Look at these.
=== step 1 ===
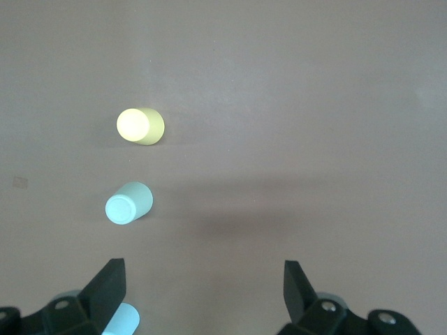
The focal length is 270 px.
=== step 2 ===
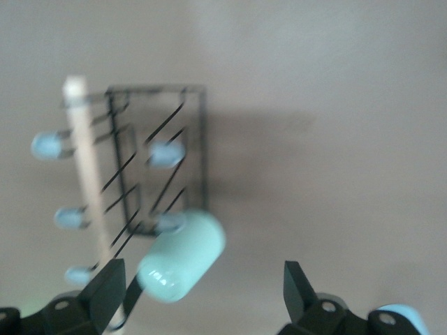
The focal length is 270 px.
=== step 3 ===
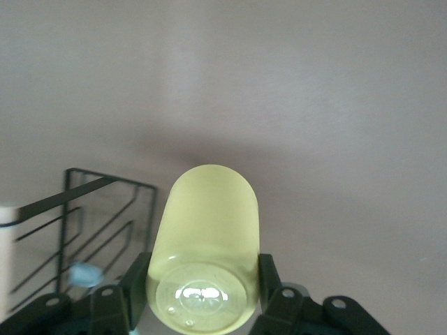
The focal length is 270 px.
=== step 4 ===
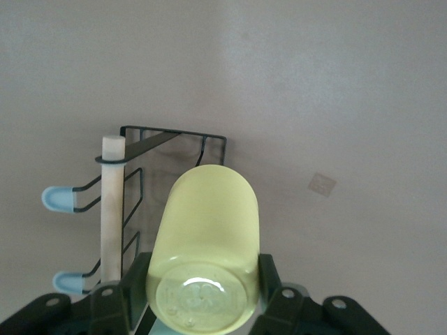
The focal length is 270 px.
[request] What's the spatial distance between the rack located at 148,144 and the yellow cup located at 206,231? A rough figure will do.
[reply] 12cm
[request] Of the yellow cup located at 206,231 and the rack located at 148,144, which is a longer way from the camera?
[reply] the rack
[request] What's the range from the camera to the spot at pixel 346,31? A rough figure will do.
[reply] 30cm
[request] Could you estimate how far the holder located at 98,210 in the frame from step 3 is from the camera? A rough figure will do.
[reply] 39cm
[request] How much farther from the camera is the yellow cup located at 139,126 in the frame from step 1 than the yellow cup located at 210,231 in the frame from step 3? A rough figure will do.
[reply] 32cm
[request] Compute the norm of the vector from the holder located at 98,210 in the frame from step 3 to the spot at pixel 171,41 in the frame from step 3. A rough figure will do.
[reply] 25cm
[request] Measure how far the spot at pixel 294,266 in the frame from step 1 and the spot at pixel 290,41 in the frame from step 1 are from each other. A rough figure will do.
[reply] 50cm
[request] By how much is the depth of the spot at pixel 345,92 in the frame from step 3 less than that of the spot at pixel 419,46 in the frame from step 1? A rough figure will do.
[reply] 20cm
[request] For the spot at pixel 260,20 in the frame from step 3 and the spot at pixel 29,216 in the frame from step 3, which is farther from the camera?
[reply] the spot at pixel 260,20 in the frame from step 3
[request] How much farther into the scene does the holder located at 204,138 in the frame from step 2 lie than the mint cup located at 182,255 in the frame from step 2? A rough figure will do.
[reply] 10cm
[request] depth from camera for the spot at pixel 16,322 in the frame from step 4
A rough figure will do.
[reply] 10cm
